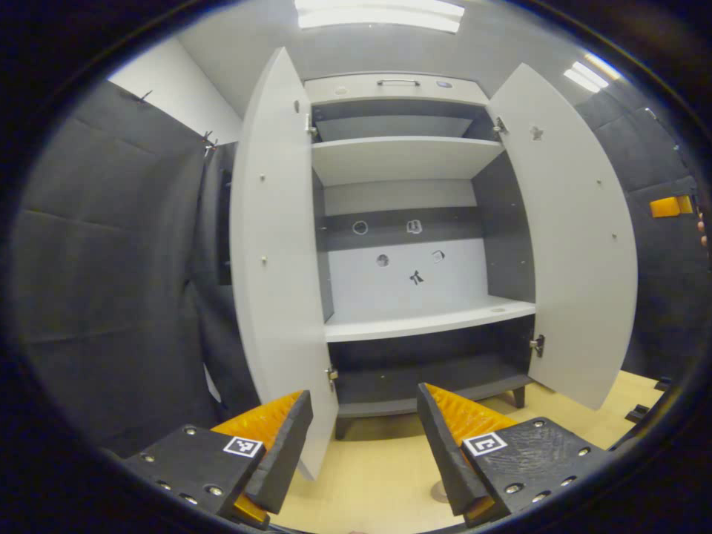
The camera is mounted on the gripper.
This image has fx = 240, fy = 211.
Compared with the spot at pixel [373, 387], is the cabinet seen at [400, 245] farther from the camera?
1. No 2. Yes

2

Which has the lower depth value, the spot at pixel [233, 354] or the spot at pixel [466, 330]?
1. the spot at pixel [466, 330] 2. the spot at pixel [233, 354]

1

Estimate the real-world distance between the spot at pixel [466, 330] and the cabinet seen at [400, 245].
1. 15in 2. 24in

1

